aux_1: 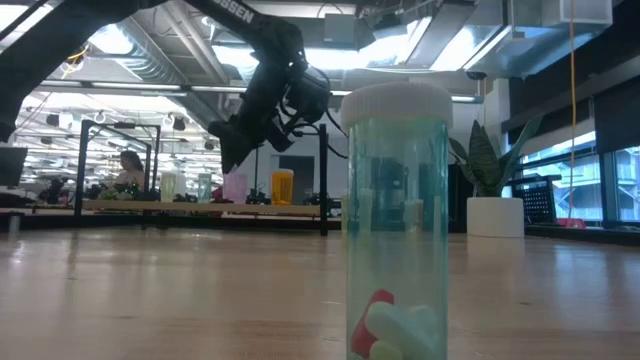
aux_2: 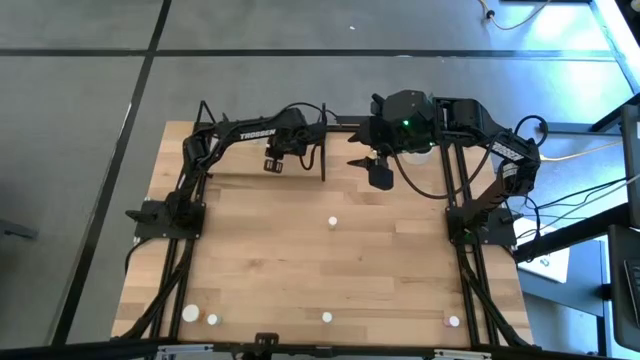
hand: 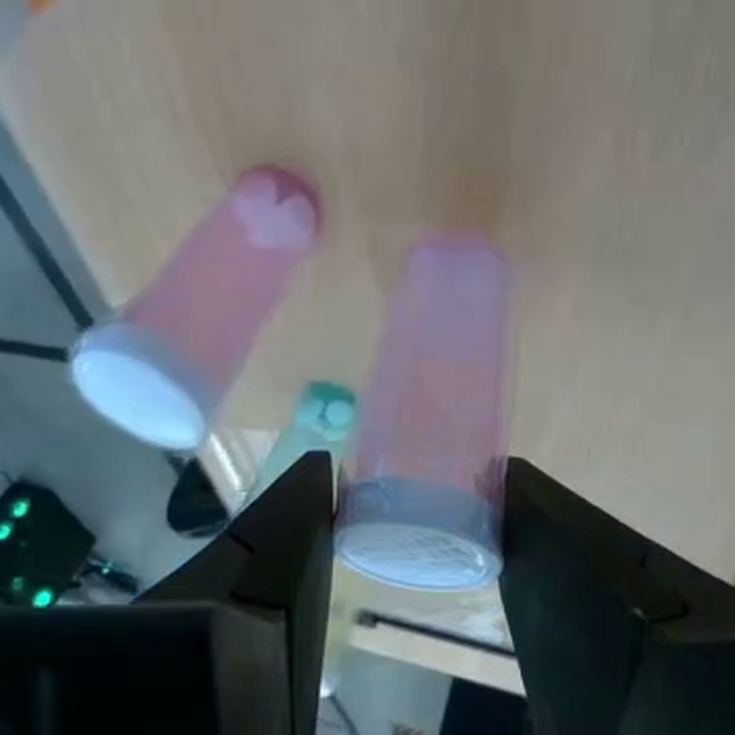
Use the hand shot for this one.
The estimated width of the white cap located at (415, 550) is 2.2 centimeters.
